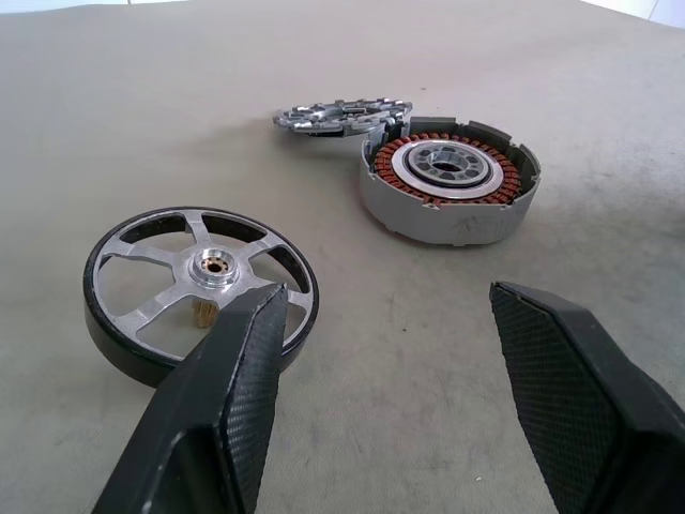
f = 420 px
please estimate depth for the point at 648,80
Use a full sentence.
In camera coordinates, the point at 648,80 has a depth of 40.6 cm.
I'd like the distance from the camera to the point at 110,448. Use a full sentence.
The camera is separated from the point at 110,448 by 13.0 cm.
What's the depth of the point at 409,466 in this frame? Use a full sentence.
The distance between the lens and the point at 409,466 is 13.3 cm.
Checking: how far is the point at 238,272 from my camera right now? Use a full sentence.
The estimated depth of the point at 238,272 from the camera is 15.4 cm.
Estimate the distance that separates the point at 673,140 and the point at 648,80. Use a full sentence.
A string stretched from the point at 673,140 to the point at 648,80 would measure 13.6 cm.
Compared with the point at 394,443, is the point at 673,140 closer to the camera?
No
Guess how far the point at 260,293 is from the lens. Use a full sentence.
The point at 260,293 sits 9.5 cm from the camera.
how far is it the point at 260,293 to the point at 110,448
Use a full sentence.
The estimated distance from the point at 110,448 to the point at 260,293 is 8.2 cm.
